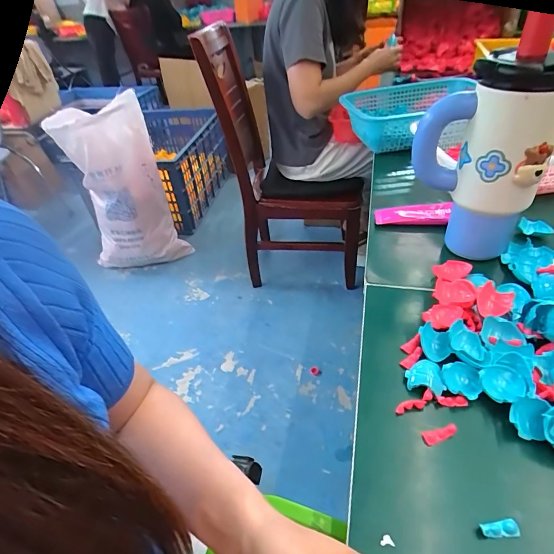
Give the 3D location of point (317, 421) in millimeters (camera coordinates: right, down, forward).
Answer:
(127, 458, 1130)

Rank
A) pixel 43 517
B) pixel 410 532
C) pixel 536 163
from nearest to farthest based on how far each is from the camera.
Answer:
1. pixel 43 517
2. pixel 410 532
3. pixel 536 163

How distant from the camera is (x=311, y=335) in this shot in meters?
1.419

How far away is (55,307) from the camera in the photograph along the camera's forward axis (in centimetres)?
20.3

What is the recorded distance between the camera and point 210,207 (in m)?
2.319

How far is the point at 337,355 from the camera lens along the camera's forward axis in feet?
4.366

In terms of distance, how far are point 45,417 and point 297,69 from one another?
43.10 inches

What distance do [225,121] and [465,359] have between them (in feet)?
3.406

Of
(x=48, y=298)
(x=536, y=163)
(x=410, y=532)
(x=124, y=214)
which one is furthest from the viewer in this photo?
(x=124, y=214)

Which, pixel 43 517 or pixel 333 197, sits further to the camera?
pixel 333 197

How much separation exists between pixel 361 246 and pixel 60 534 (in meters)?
1.637

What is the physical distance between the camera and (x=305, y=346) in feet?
4.502

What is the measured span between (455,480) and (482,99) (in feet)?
1.291

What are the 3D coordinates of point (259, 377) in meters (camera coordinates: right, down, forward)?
(-0.065, 0.362, 1.276)

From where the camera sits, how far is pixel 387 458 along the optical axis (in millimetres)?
319

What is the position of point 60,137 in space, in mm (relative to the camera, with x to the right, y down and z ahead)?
(-847, -546, 1390)

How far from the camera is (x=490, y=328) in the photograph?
1.323 ft

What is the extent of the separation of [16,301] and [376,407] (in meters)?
0.317

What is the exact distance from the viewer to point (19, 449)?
5.94 inches

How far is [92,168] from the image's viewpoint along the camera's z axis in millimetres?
1462

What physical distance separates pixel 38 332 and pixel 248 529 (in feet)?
0.565

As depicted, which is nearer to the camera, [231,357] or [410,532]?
[410,532]

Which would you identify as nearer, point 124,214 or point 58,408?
point 58,408
